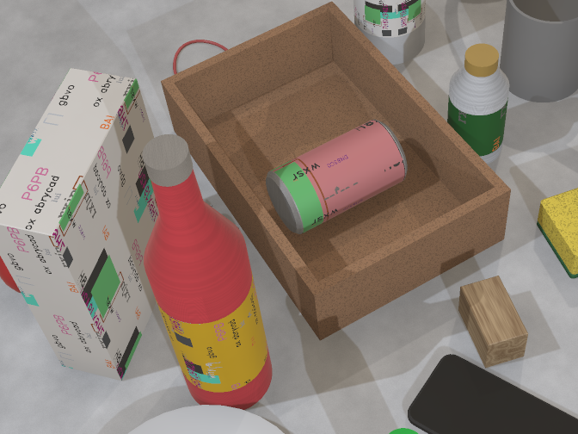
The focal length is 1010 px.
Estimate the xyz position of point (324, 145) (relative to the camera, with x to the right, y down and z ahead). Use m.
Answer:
(0.034, -0.068, 0.949)

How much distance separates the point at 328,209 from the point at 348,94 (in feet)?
0.606

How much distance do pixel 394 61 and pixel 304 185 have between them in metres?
0.240

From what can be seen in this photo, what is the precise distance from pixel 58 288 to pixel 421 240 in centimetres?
30.7

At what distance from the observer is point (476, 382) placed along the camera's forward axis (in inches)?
33.46

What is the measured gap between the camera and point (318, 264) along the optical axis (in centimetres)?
94.1

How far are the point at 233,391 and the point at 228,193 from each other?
210 mm

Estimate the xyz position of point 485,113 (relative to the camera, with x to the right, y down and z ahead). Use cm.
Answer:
(18.2, -9.6, 93.7)

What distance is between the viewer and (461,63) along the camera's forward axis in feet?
3.555

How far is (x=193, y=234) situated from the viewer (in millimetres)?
689

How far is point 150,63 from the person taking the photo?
3.698 ft

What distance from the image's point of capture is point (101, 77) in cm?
80.4

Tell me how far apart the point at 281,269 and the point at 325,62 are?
292 millimetres

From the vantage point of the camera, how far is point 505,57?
3.384 feet

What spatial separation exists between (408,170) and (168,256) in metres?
0.368

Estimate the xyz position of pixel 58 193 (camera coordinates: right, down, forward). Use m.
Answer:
(-0.169, -0.017, 0.735)

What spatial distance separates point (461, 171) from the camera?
0.934m

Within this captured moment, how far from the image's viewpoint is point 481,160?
90.6 centimetres

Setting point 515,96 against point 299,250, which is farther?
point 515,96
